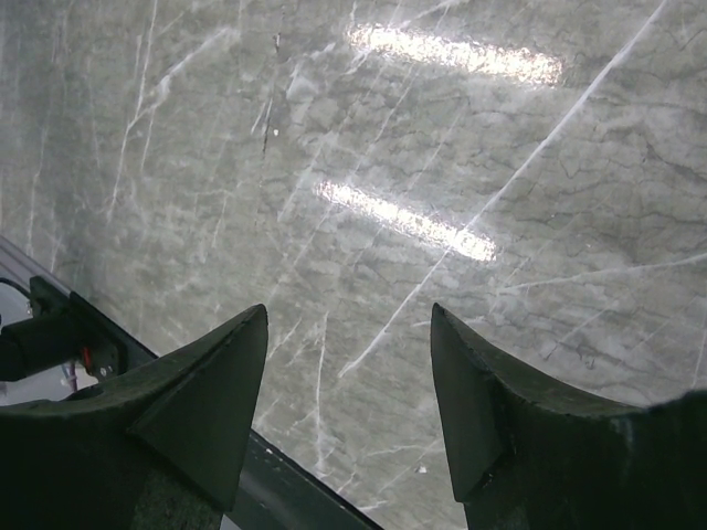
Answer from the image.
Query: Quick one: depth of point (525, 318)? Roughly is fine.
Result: 228 mm
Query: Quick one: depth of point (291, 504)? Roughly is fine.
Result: 371 mm
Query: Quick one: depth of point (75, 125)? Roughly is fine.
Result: 424 mm
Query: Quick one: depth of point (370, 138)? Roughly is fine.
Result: 253 mm
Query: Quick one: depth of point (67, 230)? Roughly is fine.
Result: 484 mm
